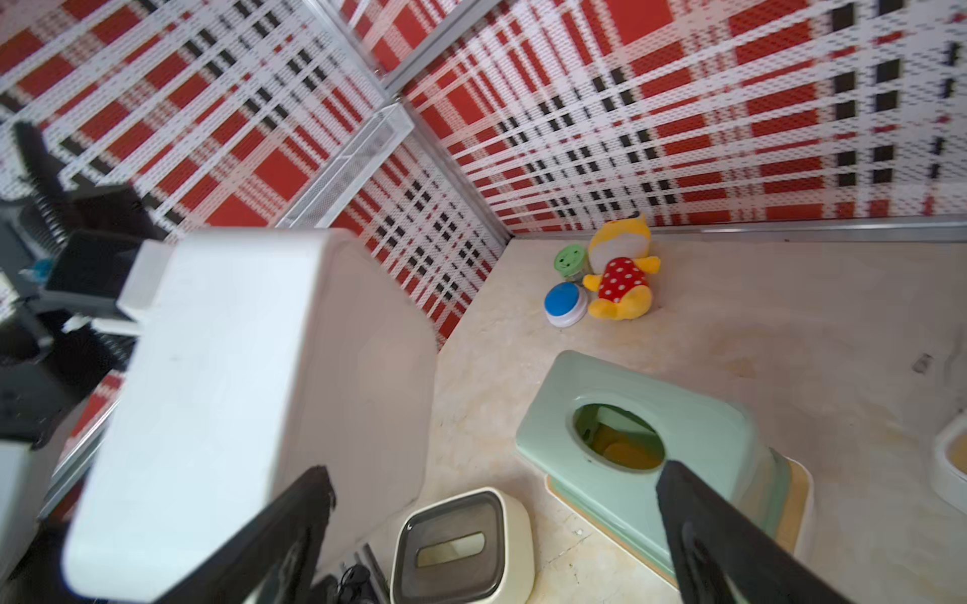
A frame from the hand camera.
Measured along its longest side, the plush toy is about 16.9 centimetres.
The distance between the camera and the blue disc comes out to 64.8 centimetres.
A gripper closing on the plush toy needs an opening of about 10.6 centimetres.
